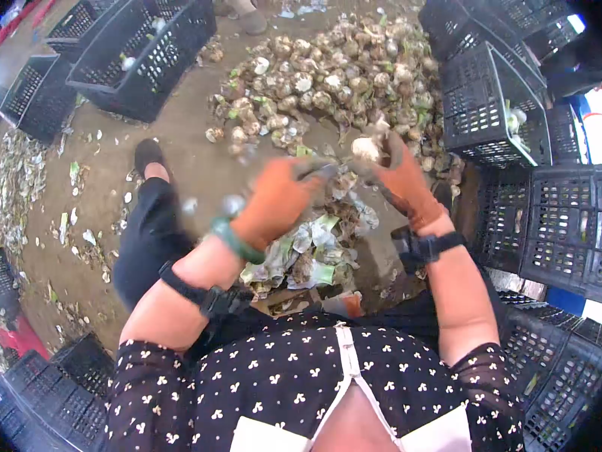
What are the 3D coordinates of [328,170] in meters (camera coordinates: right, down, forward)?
(0.032, -0.064, 0.263)

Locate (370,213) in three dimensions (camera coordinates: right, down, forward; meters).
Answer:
(0.200, -0.035, 0.648)

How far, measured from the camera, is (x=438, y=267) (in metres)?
0.258

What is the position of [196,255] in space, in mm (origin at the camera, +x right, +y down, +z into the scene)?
(-108, 31, 222)

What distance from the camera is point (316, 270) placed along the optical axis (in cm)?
59.9

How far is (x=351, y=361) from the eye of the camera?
183 millimetres

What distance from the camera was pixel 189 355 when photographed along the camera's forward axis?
0.201 meters

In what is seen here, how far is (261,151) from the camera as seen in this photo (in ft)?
2.012

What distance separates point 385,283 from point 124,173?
88.4cm

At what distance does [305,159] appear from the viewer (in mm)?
256

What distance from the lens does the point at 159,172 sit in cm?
51.3

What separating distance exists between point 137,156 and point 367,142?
64.2 cm

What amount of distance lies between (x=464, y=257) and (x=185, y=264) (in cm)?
33.5

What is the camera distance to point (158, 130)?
0.559 m

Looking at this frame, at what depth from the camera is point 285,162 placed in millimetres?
245
